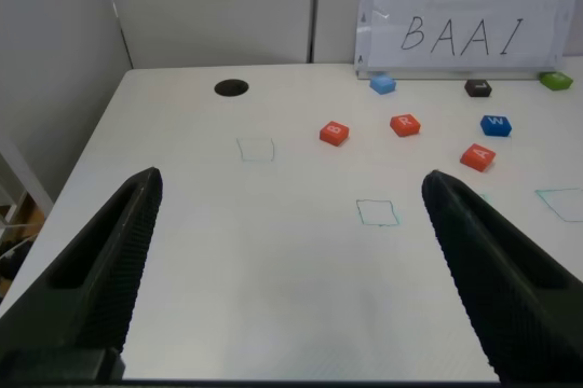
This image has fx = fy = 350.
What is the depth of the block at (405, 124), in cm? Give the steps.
Actual size ≈ 3.6 cm
Edges: (391, 128), (418, 122)
Apparent size = √((418 − 391)² + (128 − 122)²) = 28 px
Distance = focal length × actual size / apparent size = 350 × 3.6 / 28 = 45.0 cm
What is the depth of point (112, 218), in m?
0.097
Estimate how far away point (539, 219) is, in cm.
38.2
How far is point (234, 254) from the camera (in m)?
0.358
